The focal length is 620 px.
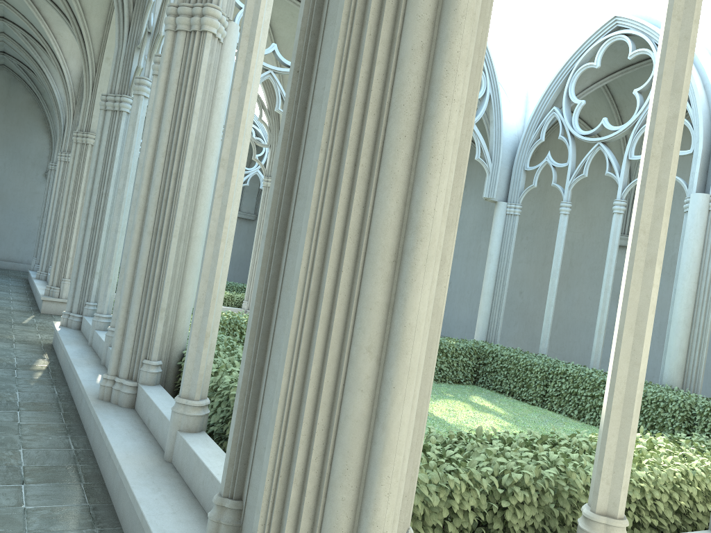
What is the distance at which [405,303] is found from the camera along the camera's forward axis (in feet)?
7.28

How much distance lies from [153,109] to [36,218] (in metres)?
21.9

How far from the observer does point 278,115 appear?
16.0 meters

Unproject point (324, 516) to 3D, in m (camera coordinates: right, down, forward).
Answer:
(-0.11, 0.92, 2.26)

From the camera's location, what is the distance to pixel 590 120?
1647cm

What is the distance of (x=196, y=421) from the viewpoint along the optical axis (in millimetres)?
4273

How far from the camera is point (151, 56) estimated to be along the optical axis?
8.42 m

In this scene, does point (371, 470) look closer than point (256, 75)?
Yes

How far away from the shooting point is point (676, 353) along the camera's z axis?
32.2ft

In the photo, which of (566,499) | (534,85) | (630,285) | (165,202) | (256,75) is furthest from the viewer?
(534,85)

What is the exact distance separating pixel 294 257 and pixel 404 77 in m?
0.85

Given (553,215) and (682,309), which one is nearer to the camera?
(682,309)

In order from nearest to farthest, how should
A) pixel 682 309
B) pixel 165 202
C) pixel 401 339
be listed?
pixel 401 339
pixel 165 202
pixel 682 309

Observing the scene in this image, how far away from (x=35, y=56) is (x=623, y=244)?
1835 centimetres

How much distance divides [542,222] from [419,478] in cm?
1666

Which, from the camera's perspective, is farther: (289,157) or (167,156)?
(167,156)

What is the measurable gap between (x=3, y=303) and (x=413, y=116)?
14.3 metres

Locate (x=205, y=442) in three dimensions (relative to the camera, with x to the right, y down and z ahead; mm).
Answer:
(-1000, 1171, 4095)

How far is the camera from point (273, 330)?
263 centimetres

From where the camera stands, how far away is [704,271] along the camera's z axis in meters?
9.84

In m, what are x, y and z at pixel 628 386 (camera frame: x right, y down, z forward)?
(1.44, 0.64, 3.25)

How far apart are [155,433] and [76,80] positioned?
1564cm

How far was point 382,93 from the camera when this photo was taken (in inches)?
91.2
